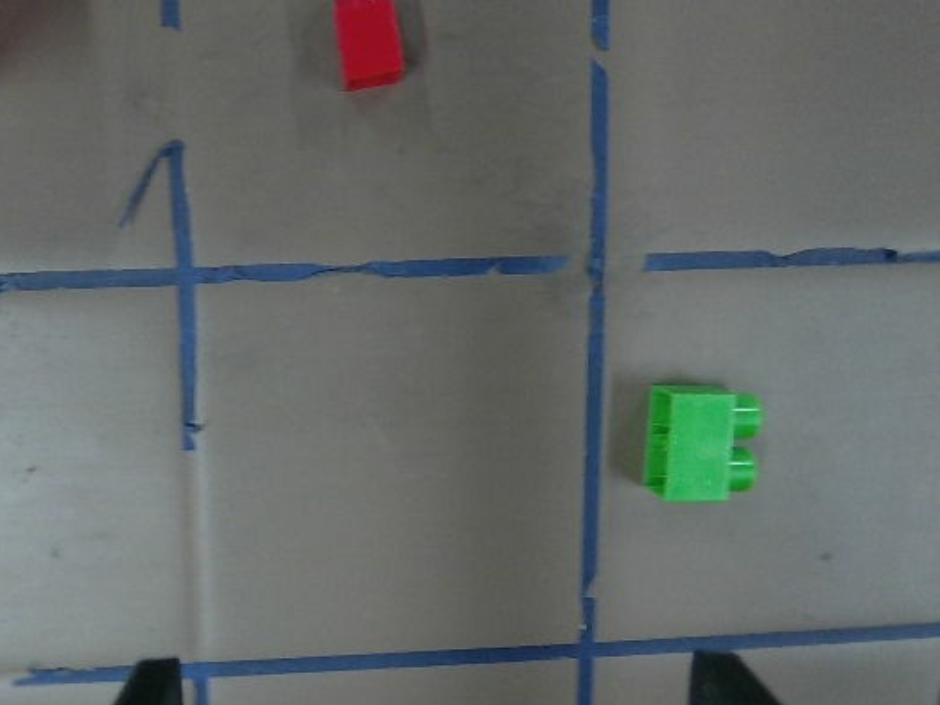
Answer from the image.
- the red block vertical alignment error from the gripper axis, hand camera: 20 cm up
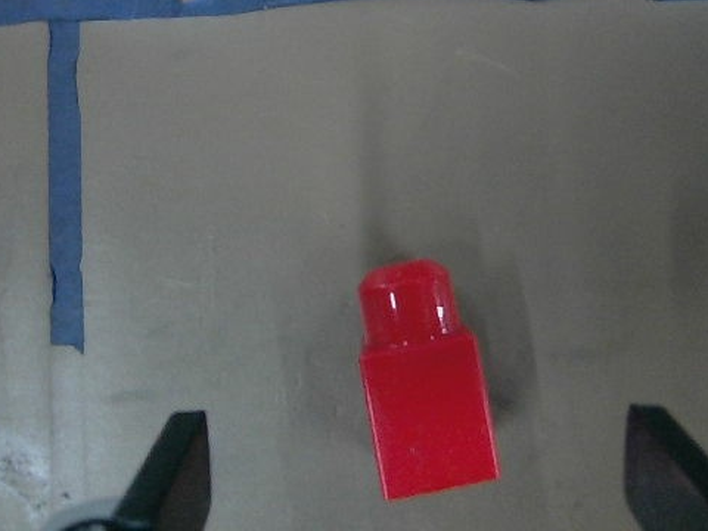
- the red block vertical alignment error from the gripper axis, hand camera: 1 cm up
